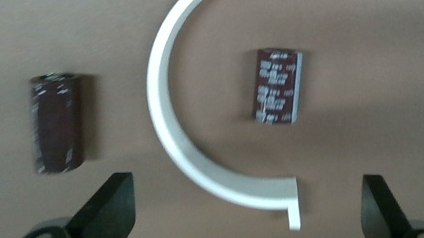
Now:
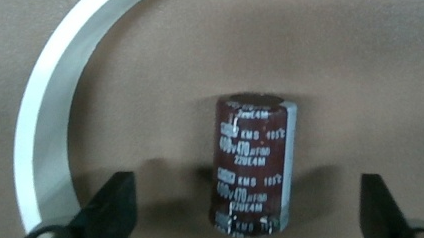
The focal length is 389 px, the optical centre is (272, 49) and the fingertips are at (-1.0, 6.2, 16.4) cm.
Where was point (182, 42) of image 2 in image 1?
[236, 17]
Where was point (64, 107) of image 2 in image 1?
[168, 53]
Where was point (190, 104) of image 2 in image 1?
[240, 53]
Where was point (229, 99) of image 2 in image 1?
[264, 49]
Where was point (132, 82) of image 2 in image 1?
[206, 40]
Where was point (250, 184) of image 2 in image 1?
[276, 94]
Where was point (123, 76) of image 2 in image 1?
[201, 36]
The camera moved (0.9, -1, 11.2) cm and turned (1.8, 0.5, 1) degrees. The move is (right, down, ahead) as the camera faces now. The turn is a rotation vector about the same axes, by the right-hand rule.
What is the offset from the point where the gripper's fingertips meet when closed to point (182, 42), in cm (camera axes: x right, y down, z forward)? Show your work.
Same point in image 1: (236, 17)
Lens distortion: small
Corrected for the turn = (236, 17) rotated by (-1.8, -0.5, -1) degrees = (232, 30)
Parallax in x = 232 - 182 = 50 px
Pixels from centre = 232 - 272 = -40 px
Depth = (focal length * move right - pixels from centre * move ahead) / parallax = (389 * 0.9 - (-40) * 11.2) / 50 = (350.1 - (-448)) / 50 = 798.1 / 50 = 16.0 cm
Right of the camera = (x - centre x) * depth / focal length = (182 - 272) * 16.0 / 389 = -3.7 cm
Down from the camera = (y - centre y) * depth / focal length = (42 - 49) * 16.0 / 389 = -0.3 cm
Offset = (right, down, depth) - fingertips = (-3.7, -0.3, 16.0) - (-1.0, 6.2, 16.4) = (-2.7, -6.5, -0.4) cm
Would the fingertips close on that exact spot? no
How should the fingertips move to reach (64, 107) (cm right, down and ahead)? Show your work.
Same point in image 1: (168, 53)
Lens distortion: small
Corrected for the turn = (168, 53) rotated by (-1.8, -0.5, -1) degrees = (164, 67)
Parallax in x = 164 - 64 = 100 px
Pixels from centre = 164 - 272 = -108 px
Depth = (focal length * move right - pixels from centre * move ahead) / parallax = (389 * 0.9 - (-108) * 11.2) / 100 = (350.1 - (-1209.6)) / 100 = 1559.7 / 100 = 15.6 cm
Right of the camera = (x - centre x) * depth / focal length = (64 - 272) * 15.6 / 389 = -8.3 cm
Down from the camera = (y - centre y) * depth / focal length = (107 - 49) * 15.6 / 389 = 2.3 cm
Offset = (right, down, depth) - fingertips = (-8.3, 2.3, 15.6) - (-1.0, 6.2, 16.4) = (-7.3, -3.9, -0.8) cm
Would the fingertips close on that exact spot? no
